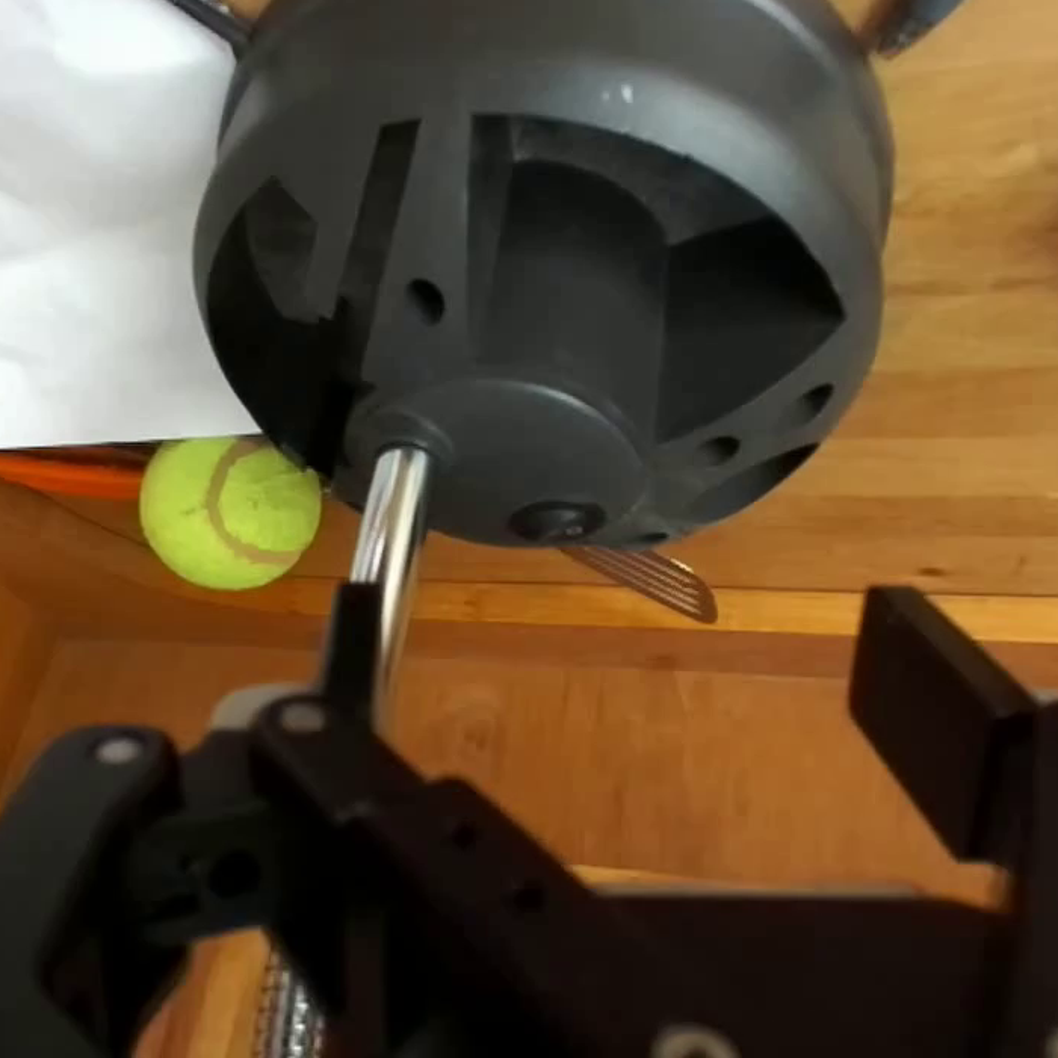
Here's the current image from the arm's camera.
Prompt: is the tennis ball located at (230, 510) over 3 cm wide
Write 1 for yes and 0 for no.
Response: 1

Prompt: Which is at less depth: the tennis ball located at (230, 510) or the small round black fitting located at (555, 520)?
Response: The small round black fitting

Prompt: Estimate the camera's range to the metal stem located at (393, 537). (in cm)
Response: 23.3 cm

